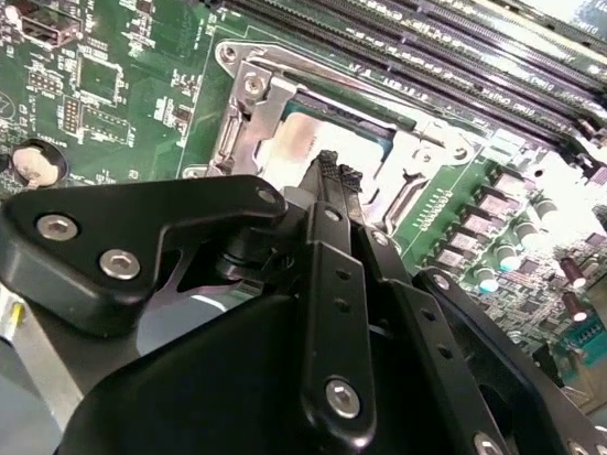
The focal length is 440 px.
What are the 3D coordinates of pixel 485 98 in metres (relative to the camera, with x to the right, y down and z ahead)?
(0.064, -0.045, 0.153)

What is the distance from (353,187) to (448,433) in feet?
0.311

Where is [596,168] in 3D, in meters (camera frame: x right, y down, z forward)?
(0.099, -0.020, 0.147)

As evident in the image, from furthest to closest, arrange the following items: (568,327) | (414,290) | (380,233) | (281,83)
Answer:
(568,327) → (281,83) → (380,233) → (414,290)

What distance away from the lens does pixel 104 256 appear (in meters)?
0.071

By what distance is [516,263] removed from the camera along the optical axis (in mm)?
187

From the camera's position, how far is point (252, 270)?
109mm

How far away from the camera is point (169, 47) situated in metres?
0.155

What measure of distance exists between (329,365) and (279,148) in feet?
0.370

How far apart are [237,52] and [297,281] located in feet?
0.315

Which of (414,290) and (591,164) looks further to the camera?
(591,164)

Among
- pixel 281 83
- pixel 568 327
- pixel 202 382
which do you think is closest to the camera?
pixel 202 382

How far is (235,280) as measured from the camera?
10.8 cm

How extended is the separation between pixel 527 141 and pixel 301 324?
129mm

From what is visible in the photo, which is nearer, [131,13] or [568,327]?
[131,13]

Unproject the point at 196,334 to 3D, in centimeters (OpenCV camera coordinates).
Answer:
(-1.8, 1.8, 7.2)

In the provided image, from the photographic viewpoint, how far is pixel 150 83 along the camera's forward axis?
16.4 cm

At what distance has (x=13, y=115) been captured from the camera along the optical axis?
0.588ft

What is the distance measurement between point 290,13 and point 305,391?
12.3 centimetres

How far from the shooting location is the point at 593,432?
8.7 cm

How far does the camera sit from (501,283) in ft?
0.675

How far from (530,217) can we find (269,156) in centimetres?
11.0

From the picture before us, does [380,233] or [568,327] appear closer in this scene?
[380,233]
